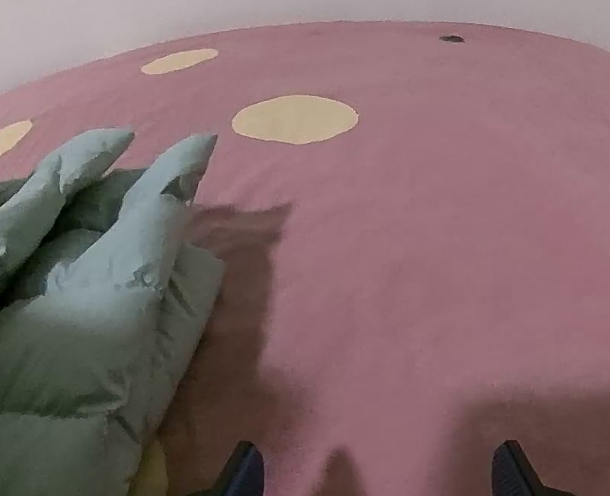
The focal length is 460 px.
Q: In three-dimensional space, how far apart are the pink bedspread located at (530, 272) and the spot at pixel (317, 94)?
A: Somewhere around 28.0 cm.
Q: camera to the pink bedspread located at (530, 272) distance pls
A: The depth is 22.2 cm.
Q: Depth to the spot at pixel (359, 307), please.
A: Estimated at 21.1 cm.
Q: Tell me the distance from the viewpoint to the spot at pixel (331, 199).
A: 28.5 cm from the camera.
Q: From the camera, how far is the spot at pixel (332, 378)?
A: Close to 18.1 cm.
Q: Kindly provide the distance between the spot at pixel (331, 199) and the spot at pixel (359, 307).
A: Just about 9.4 cm.
Q: Camera distance of the spot at pixel (274, 217)?
A: Around 27.4 cm.
